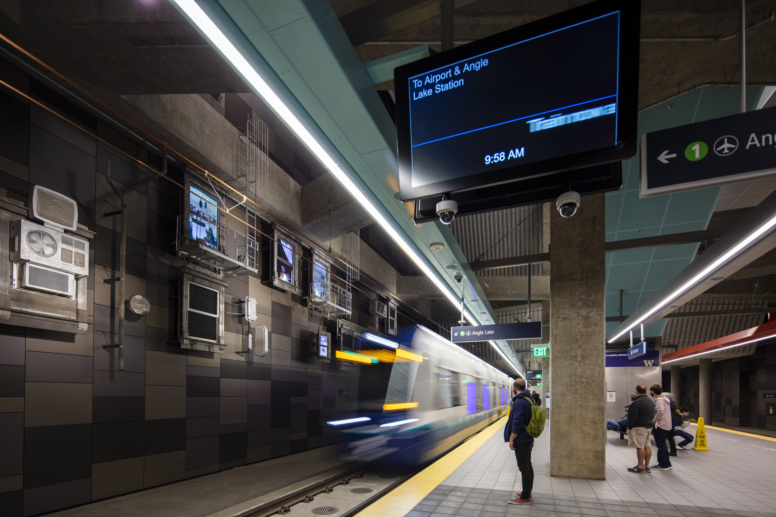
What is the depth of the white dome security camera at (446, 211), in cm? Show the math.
Edges: (446, 198), (446, 224)
True span ≈ 18.1 cm
Apparent span = 224 - 198 = 26 px
Focal length ≈ 450 px
Distance from the camera = focal length · true span / apparent span = 450 · 18.1 / 26 = 313.3 cm
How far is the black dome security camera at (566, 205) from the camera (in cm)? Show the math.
Edges: (568, 191), (568, 217)
True span ≈ 17.1 cm
Apparent span = 217 - 191 = 26 px
Distance from the camera = focal length · true span / apparent span = 450 · 17.1 / 26 = 296.0 cm
